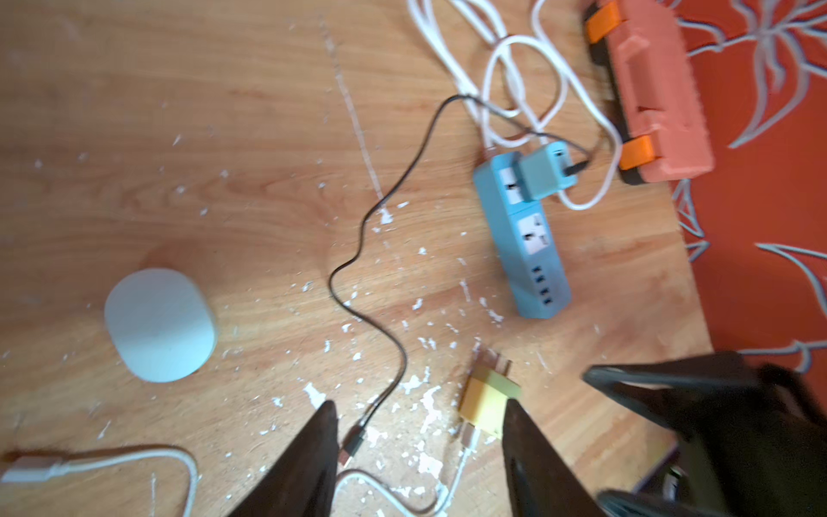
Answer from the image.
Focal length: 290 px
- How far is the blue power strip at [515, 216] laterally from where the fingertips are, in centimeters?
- right: 9.4 cm
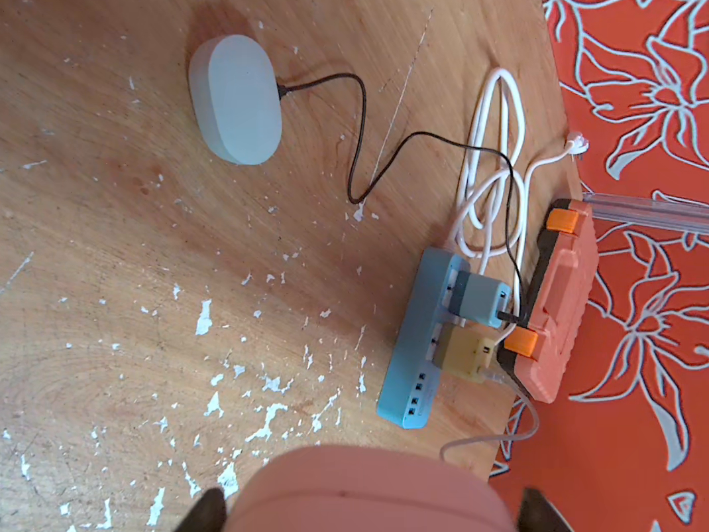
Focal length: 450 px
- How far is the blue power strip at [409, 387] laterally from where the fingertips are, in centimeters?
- right: 3.6 cm
